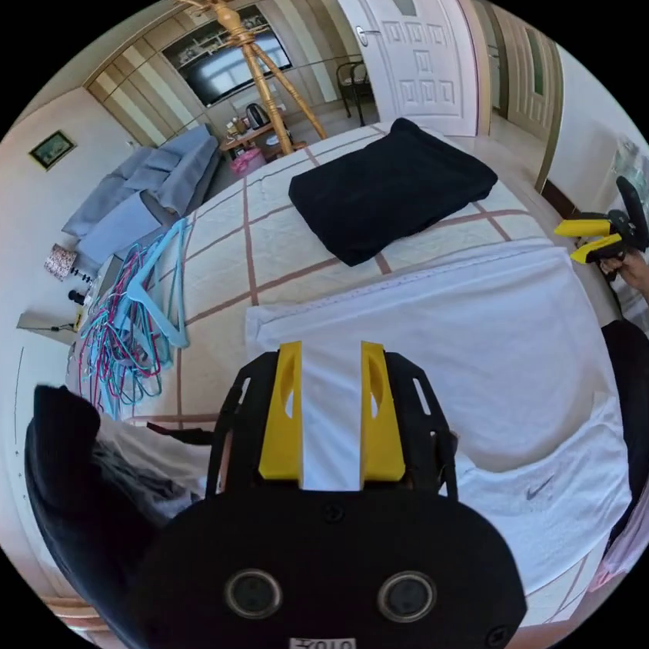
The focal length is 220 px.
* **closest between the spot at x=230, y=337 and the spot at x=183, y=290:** The spot at x=230, y=337.
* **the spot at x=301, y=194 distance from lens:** 34.2 centimeters.
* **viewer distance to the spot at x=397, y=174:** 28.3 centimeters.
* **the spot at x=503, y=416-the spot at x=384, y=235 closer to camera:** The spot at x=503, y=416.
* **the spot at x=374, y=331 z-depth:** 24.3 centimeters.
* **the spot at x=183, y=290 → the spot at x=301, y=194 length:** 30.9 centimeters.
